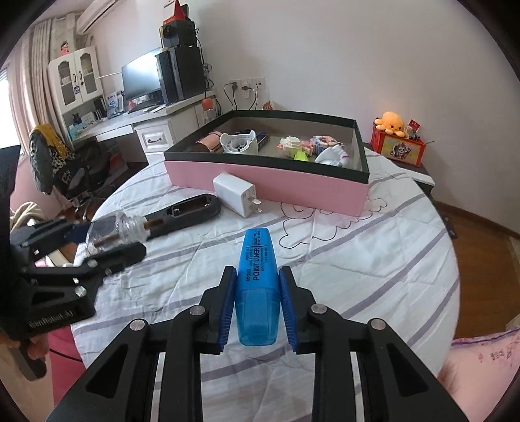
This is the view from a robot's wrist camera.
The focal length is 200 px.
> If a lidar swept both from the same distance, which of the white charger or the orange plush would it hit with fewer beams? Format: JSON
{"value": "the white charger"}
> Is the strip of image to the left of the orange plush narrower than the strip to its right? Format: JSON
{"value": "no"}
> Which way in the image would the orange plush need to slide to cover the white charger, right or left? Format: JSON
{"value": "left"}
